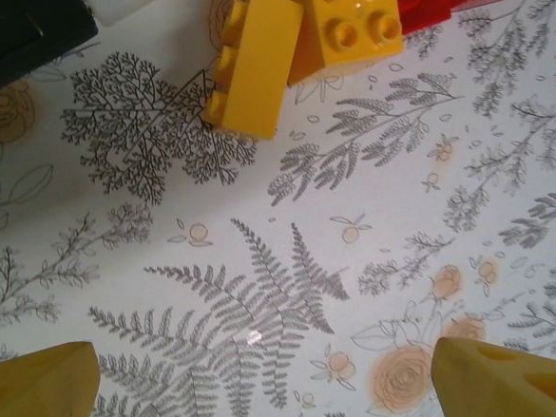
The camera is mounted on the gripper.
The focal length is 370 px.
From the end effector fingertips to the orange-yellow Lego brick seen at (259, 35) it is 10.2 cm.
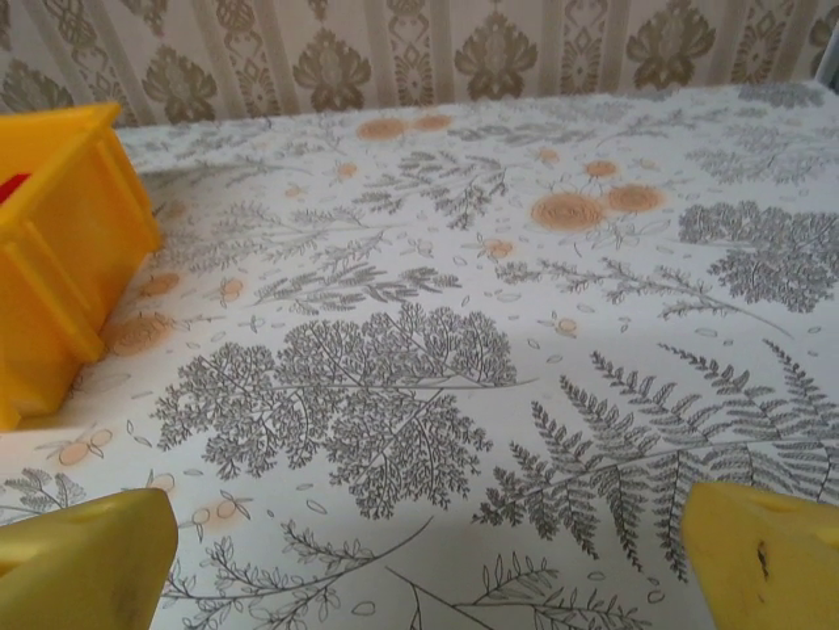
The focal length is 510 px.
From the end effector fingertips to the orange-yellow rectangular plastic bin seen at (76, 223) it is 23.5 cm.
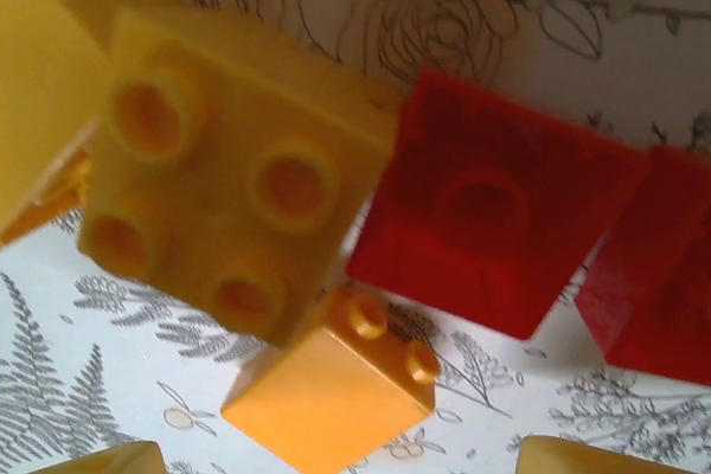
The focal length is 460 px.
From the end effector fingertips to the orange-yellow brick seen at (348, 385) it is 1.5 cm.
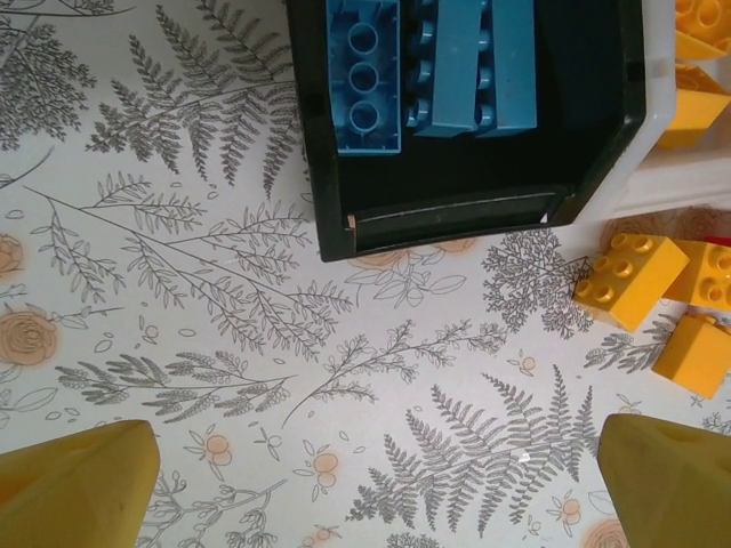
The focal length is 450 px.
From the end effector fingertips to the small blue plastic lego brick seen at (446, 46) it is 16.3 cm.
